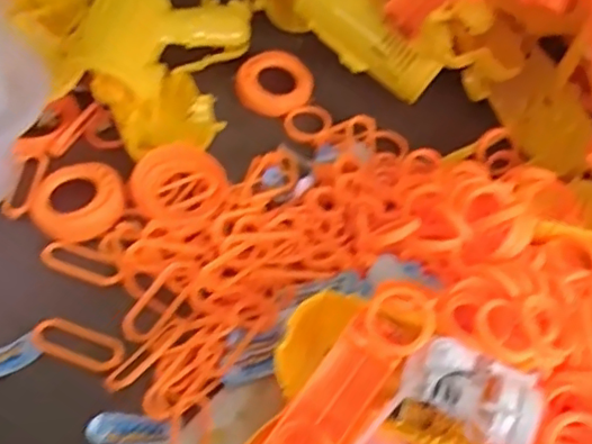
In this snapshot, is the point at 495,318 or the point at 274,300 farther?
the point at 274,300

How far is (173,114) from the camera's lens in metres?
0.485

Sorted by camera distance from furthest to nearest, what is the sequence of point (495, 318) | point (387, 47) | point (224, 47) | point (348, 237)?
point (224, 47) > point (387, 47) > point (348, 237) > point (495, 318)

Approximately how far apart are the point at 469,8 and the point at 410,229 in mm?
191

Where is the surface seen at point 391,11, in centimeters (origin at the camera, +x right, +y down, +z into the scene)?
(6.9, -15.3, 46.6)

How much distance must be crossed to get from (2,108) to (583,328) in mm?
346

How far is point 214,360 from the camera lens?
377 mm

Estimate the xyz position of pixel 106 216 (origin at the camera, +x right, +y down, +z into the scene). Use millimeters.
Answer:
(-123, -4, 434)

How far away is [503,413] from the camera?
0.991ft

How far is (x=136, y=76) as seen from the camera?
45.7 cm

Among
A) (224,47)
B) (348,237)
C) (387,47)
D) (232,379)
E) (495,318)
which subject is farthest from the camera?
(224,47)

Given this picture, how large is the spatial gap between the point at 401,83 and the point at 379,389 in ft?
0.824

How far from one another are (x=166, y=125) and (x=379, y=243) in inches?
7.81

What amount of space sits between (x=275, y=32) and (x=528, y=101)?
22.3cm

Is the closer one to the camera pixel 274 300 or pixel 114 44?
pixel 274 300

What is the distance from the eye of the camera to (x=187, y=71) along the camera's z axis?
1.634 feet

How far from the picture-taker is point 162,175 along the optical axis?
0.447 metres

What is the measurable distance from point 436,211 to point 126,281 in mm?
199

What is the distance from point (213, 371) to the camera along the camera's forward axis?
0.375m

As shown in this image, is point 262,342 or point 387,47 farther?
point 387,47

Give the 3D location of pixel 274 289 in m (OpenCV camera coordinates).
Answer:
(-0.013, 0.041, 0.400)

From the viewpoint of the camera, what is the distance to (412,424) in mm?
326

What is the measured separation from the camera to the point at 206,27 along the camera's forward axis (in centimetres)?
52.1
